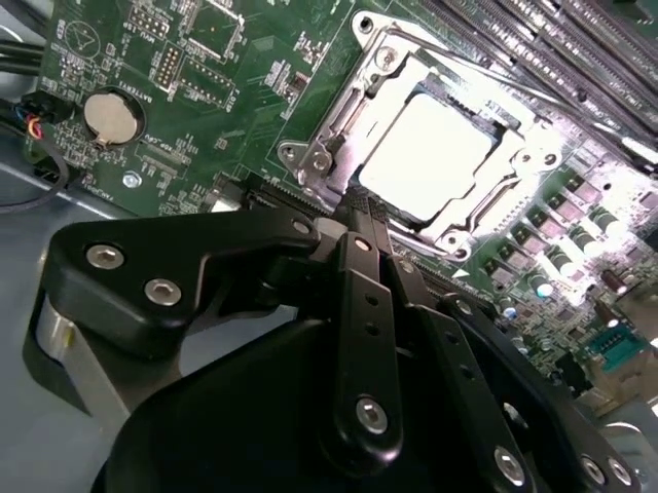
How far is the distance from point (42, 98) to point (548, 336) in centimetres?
26.3

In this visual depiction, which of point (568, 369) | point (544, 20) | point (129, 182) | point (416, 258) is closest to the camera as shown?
point (544, 20)

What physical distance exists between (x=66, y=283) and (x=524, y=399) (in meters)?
0.096

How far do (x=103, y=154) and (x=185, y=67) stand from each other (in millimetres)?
54

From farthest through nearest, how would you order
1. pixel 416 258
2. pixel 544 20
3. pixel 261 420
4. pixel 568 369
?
pixel 568 369 > pixel 416 258 > pixel 544 20 > pixel 261 420

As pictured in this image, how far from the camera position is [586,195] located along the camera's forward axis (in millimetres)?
171

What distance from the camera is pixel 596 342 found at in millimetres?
224

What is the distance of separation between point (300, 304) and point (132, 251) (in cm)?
4.8

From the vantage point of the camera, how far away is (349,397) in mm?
63

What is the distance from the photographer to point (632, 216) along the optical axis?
184 millimetres

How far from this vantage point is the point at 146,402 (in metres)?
0.059

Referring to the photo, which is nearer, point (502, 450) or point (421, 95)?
point (502, 450)

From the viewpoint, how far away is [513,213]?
0.183 metres

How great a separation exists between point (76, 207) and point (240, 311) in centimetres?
11.3

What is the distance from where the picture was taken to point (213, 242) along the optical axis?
0.294 ft

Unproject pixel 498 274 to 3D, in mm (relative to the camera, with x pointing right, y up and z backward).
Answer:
(81, -14, -194)

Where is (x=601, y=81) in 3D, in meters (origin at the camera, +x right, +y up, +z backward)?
(0.103, 0.061, -0.151)

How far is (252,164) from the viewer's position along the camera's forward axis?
172 mm

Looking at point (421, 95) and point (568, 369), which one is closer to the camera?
point (421, 95)

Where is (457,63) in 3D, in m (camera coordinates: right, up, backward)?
(0.047, 0.066, -0.148)

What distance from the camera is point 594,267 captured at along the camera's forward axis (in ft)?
0.655

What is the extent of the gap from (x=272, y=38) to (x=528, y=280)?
16.3cm
